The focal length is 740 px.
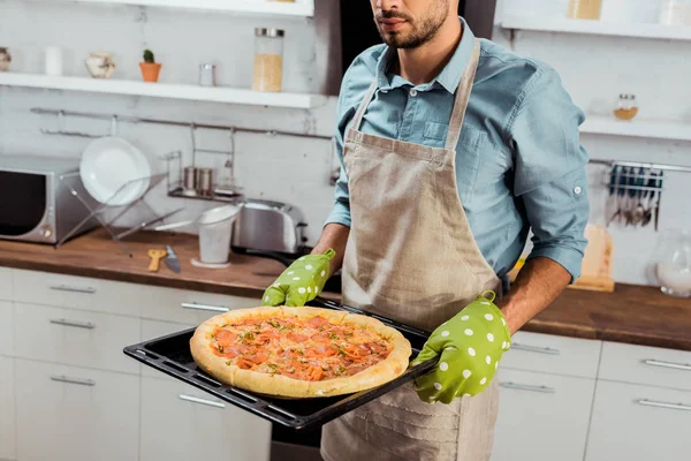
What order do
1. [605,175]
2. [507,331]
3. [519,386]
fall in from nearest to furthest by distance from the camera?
[507,331] < [519,386] < [605,175]

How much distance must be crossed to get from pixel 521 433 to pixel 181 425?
3.66 feet

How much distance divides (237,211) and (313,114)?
0.50m

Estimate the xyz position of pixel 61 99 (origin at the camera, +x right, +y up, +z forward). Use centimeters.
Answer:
(-116, 54, 303)

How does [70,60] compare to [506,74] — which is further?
[70,60]

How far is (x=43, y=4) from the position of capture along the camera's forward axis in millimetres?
2955

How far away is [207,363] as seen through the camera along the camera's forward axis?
4.05 ft

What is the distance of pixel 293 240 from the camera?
270 cm

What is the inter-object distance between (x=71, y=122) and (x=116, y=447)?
1328 mm

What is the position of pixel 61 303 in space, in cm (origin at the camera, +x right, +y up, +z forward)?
(-96, -25, 251)

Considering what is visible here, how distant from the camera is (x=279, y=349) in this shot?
1.38 metres

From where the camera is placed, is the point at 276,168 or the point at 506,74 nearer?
the point at 506,74

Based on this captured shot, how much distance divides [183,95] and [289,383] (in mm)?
1687

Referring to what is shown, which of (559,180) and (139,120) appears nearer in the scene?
(559,180)

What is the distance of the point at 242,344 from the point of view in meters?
1.40

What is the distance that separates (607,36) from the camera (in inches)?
103

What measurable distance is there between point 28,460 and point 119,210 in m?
1.01

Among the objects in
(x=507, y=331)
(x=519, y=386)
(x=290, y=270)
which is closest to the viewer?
(x=507, y=331)

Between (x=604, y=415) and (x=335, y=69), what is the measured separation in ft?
4.87

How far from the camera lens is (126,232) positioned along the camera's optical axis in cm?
289

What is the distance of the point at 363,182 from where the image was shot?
1.57 m

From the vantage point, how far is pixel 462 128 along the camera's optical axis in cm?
144

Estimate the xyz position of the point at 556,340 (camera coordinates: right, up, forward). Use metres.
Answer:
(0.64, -0.33, 2.24)
